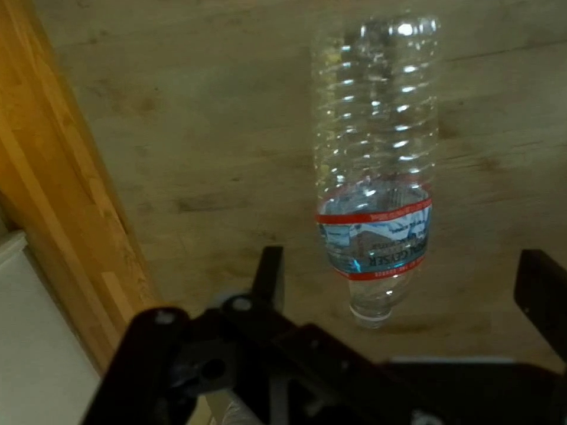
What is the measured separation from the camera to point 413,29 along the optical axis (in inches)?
8.95

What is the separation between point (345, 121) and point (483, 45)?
0.086 metres

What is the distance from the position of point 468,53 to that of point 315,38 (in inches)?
3.41

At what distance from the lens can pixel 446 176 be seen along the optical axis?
0.271 m

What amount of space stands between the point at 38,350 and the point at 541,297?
6.097ft

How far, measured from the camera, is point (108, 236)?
154.5 cm

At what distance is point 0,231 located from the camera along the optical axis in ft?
5.198

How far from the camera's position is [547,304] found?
0.433ft

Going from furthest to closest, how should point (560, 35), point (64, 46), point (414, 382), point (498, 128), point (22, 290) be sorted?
point (22, 290), point (64, 46), point (498, 128), point (560, 35), point (414, 382)

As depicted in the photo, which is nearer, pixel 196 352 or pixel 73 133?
pixel 196 352

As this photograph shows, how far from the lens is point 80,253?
1611 millimetres

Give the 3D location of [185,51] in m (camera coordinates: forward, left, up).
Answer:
(0.269, 0.059, 0.098)

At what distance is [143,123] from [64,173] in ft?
4.293

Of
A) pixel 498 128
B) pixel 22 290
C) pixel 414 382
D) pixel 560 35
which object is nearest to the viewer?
pixel 414 382

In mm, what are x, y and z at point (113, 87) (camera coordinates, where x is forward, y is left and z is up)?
(290, 110, 81)

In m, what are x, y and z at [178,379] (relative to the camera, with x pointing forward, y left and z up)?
(0.099, 0.023, -0.038)

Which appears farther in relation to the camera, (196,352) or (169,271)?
(169,271)

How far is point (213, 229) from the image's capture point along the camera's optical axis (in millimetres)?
327

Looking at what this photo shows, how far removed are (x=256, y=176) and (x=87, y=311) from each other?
1.684 meters

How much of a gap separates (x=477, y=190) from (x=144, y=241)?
0.246 metres

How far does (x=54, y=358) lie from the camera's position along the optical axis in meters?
1.710

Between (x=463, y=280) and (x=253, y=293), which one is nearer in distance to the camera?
(x=253, y=293)

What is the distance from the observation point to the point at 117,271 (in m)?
1.618
